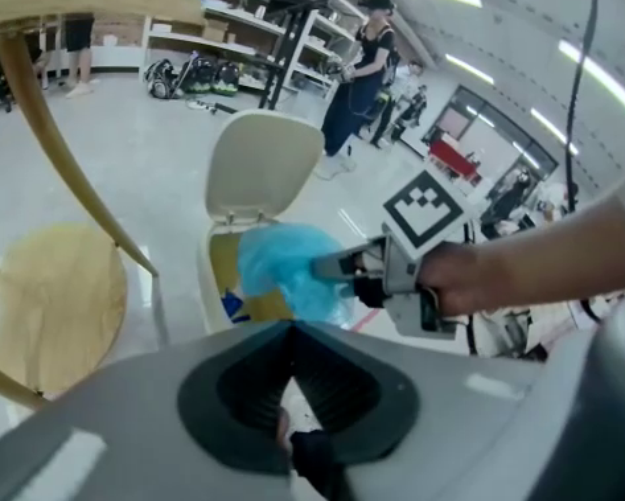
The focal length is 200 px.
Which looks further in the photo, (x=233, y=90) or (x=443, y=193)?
(x=233, y=90)

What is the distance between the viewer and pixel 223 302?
61.1 cm

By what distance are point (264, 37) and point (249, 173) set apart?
3.48 meters

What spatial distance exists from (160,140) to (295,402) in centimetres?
155.6

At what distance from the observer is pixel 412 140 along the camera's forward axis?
543.7cm

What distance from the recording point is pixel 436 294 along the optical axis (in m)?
0.18

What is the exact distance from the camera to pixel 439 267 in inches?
6.74

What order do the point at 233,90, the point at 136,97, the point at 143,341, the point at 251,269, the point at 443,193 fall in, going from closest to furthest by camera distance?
the point at 443,193, the point at 251,269, the point at 143,341, the point at 136,97, the point at 233,90

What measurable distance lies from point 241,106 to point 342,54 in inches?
89.14

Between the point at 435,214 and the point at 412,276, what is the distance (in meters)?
0.06

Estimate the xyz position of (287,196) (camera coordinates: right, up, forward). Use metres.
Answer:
(-0.050, 0.110, 0.392)

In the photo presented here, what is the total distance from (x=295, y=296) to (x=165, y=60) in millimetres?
2390

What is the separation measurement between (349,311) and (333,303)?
0.083ft

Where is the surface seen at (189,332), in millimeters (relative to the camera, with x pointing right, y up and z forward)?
(-381, -275, 553)

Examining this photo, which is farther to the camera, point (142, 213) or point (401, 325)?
point (142, 213)

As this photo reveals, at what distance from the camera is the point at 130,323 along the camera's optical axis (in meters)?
0.46

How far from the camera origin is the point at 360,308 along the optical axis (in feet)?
3.08

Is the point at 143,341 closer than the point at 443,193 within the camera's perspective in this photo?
No

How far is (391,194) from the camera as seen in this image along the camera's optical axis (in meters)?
0.18

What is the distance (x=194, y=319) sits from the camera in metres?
0.58

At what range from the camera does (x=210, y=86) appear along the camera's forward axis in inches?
64.54

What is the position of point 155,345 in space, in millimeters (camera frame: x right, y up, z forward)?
(-460, -307, 476)

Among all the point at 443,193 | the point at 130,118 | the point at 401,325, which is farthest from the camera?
the point at 130,118
